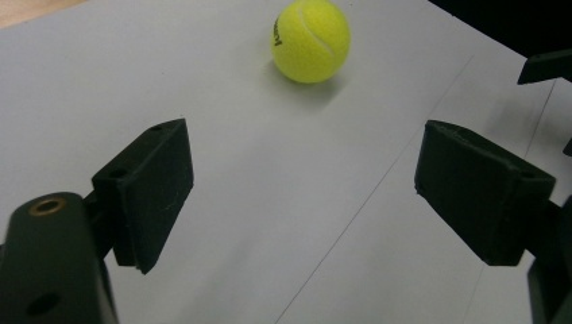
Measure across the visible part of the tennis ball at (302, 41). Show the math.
Real span ≈ 6.2 cm
Endpoints: (271, 41), (350, 41)
Apparent span = 350 - 271 = 79 px
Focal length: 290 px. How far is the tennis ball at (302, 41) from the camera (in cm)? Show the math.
Distance = focal length × real span / apparent span = 290 × 6.2 / 79 = 22.8 cm
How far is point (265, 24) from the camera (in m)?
0.30
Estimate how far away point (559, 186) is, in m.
0.27
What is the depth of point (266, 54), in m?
0.28
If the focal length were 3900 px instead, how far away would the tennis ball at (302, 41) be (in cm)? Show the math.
Distance = focal length × real span / apparent span = 3900 × 6.2 / 79 = 306.1 cm
